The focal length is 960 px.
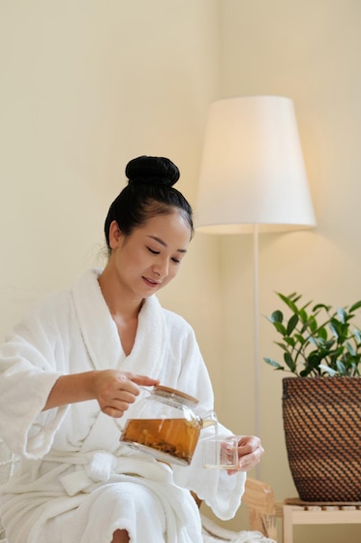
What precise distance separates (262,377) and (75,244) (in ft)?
2.68

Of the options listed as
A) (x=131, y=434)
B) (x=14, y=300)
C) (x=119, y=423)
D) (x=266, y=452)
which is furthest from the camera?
(x=266, y=452)

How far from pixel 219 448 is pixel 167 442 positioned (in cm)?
21

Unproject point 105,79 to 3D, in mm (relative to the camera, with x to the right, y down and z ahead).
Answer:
(-225, -581, 2916)

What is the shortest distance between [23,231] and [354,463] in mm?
1067

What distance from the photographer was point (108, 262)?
2.06 metres

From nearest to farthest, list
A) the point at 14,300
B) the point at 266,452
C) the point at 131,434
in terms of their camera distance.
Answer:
the point at 131,434, the point at 14,300, the point at 266,452

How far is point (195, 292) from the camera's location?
126 inches

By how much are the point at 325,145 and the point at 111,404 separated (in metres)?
1.74

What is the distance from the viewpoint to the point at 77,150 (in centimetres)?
280

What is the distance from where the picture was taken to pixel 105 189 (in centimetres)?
290

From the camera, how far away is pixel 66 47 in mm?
2785

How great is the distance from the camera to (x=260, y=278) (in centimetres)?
323

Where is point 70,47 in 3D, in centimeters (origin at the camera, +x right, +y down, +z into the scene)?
(-32, -65, 280)

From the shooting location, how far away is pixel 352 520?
2370mm

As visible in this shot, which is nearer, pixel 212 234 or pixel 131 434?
pixel 131 434

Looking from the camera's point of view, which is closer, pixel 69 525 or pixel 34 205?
pixel 69 525

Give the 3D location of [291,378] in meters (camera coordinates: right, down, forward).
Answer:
(0.29, 0.28, 2.48)

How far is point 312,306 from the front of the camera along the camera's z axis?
308cm

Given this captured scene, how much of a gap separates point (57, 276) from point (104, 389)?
120 cm

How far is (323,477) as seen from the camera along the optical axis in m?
2.46

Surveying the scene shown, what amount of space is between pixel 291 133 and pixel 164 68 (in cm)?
49
